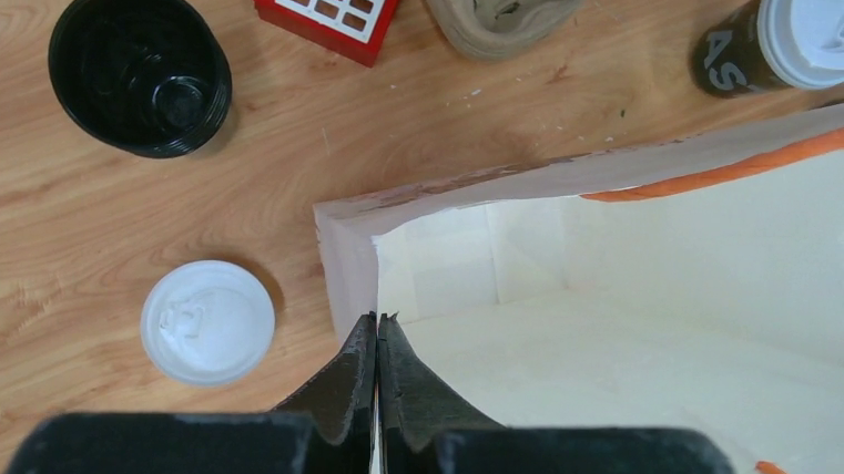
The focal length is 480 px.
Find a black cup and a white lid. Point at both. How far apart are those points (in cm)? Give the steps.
Black cup: at (136, 60), depth ≈ 31.0 cm
White lid: at (209, 317), depth ≈ 35.6 cm
Offset across the image ≈ 17.5 cm
Depth offset = 35.6 − 31.0 = 4.6 cm
Distance = √(offset across the image² + depth offset²) = √(17.5² + 4.6²) = 18.1 cm
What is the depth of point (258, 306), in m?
0.363
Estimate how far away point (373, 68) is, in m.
0.389
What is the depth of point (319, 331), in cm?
40.4
